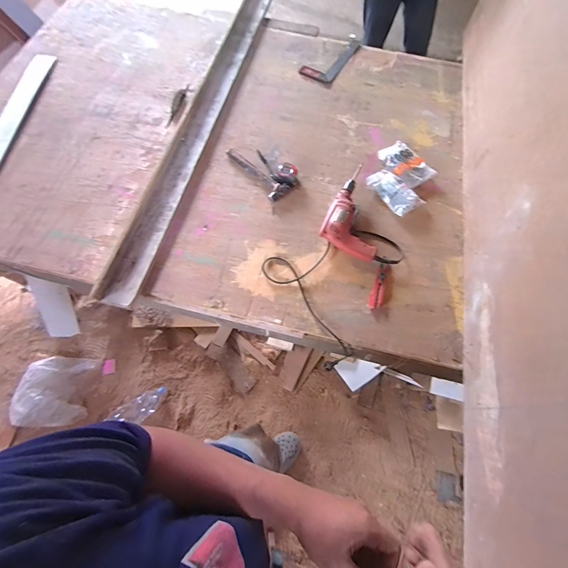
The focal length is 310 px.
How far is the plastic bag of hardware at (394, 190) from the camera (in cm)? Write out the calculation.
Edges: (375, 173), (411, 211)
Actual size ≈ 16.0 cm
Size in pixels = √((411 - 375)² + (211 - 173)²) = 52 px
Depth = focal length × actual size / size in pixels = 310 × 16.0 / 52 = 95.4 cm
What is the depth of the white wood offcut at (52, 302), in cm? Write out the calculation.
Edges: (25, 276), (79, 333)
Actual size ≈ 35.6 cm
Size in pixels = √((79 - 25)² + (333 - 276)²) = 79 px
Depth = focal length × actual size / size in pixels = 310 × 35.6 / 79 = 139.7 cm
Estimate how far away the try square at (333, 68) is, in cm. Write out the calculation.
Edges: (299, 74), (360, 43)
Actual size ≈ 26.6 cm
Size in pixels = √((360 - 299)² + (74 - 43)²) = 68 px
Depth = focal length × actual size / size in pixels = 310 × 26.6 / 68 = 121.3 cm
